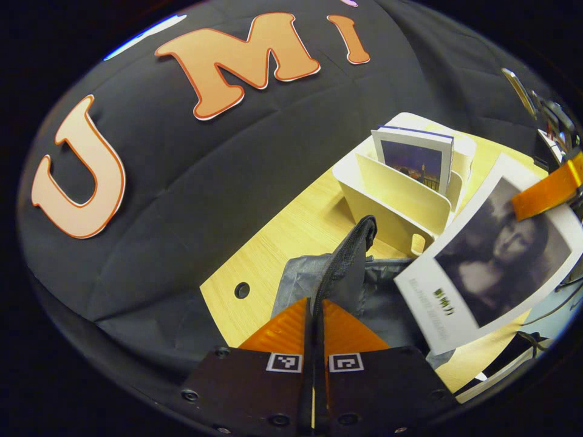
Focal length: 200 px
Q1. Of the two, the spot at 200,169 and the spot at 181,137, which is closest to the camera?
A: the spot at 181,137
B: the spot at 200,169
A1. A: the spot at 181,137

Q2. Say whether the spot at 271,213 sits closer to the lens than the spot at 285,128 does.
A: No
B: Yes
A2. A: No

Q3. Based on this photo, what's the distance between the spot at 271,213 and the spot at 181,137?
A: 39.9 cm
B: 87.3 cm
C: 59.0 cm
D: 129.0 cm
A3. A: 39.9 cm

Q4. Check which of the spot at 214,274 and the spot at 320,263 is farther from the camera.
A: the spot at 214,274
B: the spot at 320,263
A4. A: the spot at 214,274

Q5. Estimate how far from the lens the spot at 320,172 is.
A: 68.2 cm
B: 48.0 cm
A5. A: 68.2 cm

